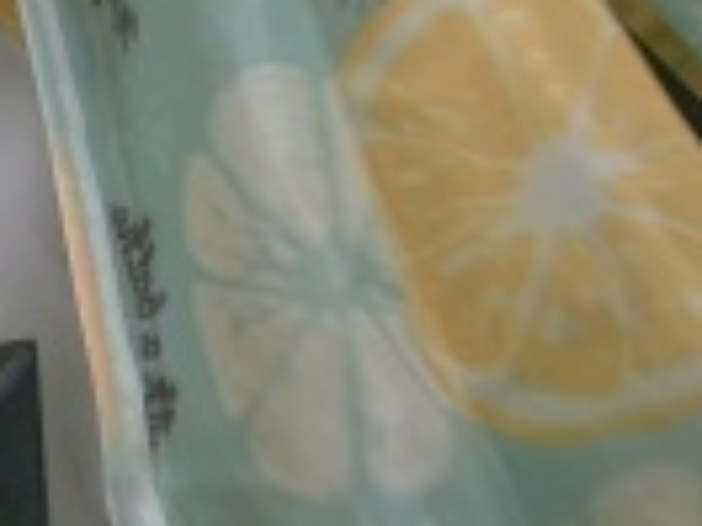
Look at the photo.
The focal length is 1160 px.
Input: distance from camera to the surface at column 327, row 464? [inches] Return JSON.
Output: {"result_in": 4.7}
Input: If you measured straight from the surface at column 438, row 156 to the surface at column 18, row 119 with a ruler, what would you get? [inches] Return JSON.
Output: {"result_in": 4.7}
Input: The surface at column 523, row 406 from the surface at column 327, row 464, distance? [inches] Return JSON.
Output: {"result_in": 0.9}
Input: need distance the surface at column 470, row 108 to the surface at column 194, row 193
[inches] Return JSON.
Output: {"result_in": 1.3}
Input: Checking: how far is the surface at column 194, row 193 from my camera right now? [inches] Return JSON.
Output: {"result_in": 5.1}
